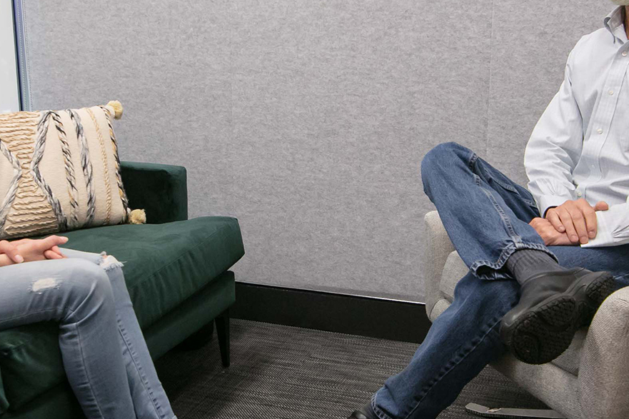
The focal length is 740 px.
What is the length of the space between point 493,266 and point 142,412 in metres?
0.80

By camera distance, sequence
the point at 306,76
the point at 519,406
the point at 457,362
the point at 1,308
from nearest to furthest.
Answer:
the point at 1,308 < the point at 457,362 < the point at 519,406 < the point at 306,76

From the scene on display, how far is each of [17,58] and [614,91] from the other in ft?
7.02

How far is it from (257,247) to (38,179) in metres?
0.88

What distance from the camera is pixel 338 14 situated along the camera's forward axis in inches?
95.0

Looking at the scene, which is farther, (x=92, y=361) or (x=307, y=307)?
(x=307, y=307)

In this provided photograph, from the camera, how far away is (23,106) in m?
2.83

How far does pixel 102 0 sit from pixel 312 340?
56.6 inches

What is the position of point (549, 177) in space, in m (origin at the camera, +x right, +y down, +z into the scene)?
(0.59, -0.08, 1.89)

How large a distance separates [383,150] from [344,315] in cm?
59

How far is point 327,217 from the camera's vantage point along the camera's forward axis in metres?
2.57

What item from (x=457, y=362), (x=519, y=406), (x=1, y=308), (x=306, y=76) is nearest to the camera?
(x=1, y=308)

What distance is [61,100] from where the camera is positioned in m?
2.80

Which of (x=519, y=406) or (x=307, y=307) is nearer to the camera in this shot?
(x=519, y=406)

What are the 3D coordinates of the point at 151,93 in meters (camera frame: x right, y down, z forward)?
(-0.60, -0.42, 2.67)

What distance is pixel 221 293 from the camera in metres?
2.24

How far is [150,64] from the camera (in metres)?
2.65

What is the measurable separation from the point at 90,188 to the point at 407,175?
101cm

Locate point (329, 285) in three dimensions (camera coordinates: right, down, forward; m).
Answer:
(0.05, 0.27, 2.63)

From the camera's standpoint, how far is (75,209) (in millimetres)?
2113

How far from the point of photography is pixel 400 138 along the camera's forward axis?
2.43 m

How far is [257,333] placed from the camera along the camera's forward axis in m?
2.61
